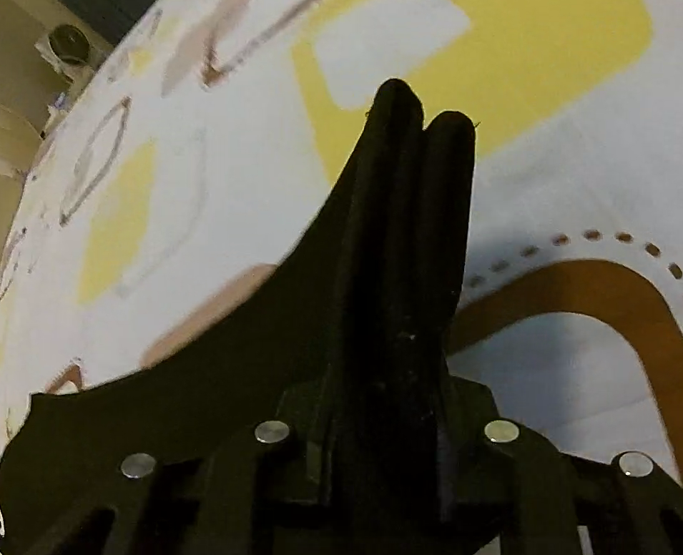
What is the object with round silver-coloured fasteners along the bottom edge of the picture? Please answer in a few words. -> A black gripper
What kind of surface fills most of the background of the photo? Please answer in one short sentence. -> The surface is covered with a white sheet printed with yellow and brown shapes.
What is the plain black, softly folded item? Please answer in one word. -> Cloth
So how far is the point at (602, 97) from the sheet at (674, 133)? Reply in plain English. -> I get 0.038 meters.
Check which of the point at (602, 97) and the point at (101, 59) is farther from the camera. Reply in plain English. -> That would be the point at (101, 59).
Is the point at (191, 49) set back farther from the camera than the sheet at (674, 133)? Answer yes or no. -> yes
